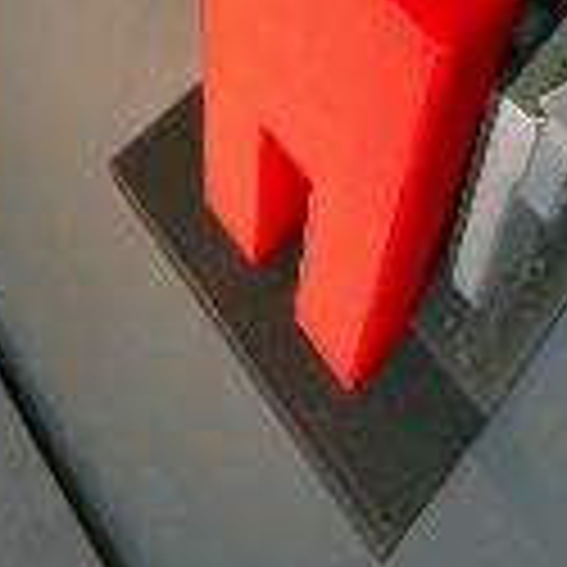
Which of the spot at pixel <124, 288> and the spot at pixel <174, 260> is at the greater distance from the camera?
Probably the spot at pixel <124, 288>.
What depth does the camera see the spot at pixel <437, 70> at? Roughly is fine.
0.11 metres or so.
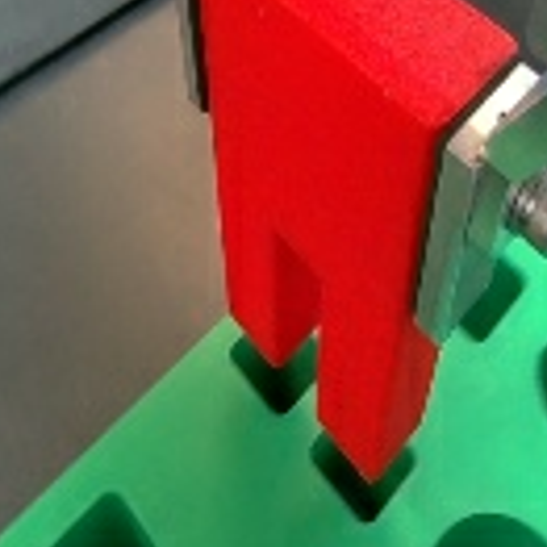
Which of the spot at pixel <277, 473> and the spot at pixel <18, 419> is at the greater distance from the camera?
Probably the spot at pixel <18, 419>.
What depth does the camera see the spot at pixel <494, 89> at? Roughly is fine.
0.11 metres or so.
